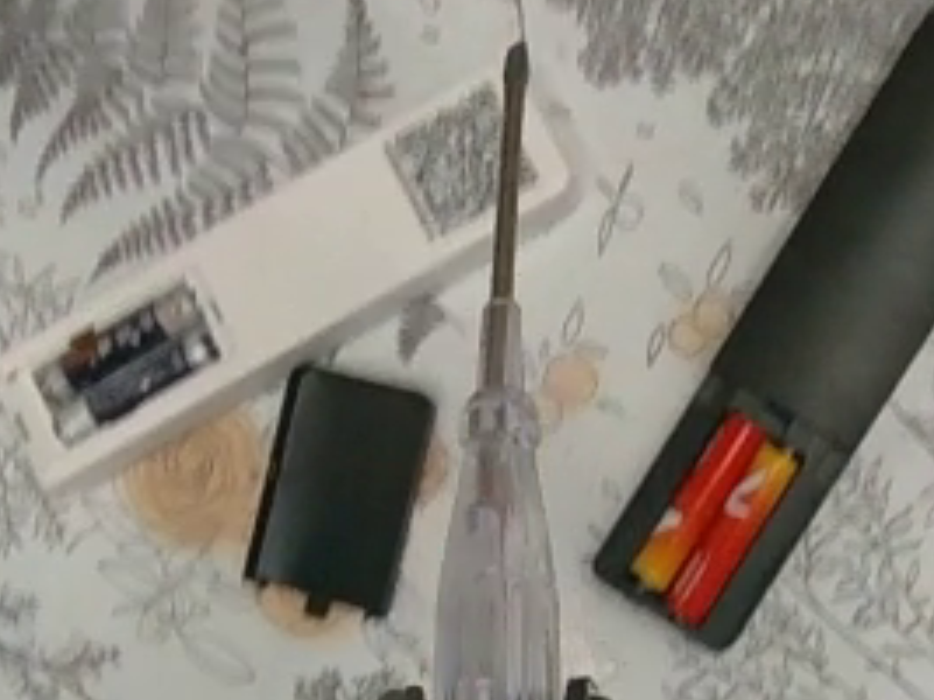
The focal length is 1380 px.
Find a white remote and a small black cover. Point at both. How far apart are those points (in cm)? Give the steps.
White remote: pixel (295, 271), depth ≈ 31.9 cm
Small black cover: pixel (341, 491), depth ≈ 33.2 cm
Offset across the image ≈ 5.1 cm
Depth offset = 33.2 − 31.9 = 1.3 cm
Straight-line distance = √(offset across the image² + depth offset²) = √(5.1² + 1.3²) = 5.3 cm
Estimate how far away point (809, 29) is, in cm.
31.5
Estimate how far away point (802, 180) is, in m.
0.317
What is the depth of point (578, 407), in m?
0.328
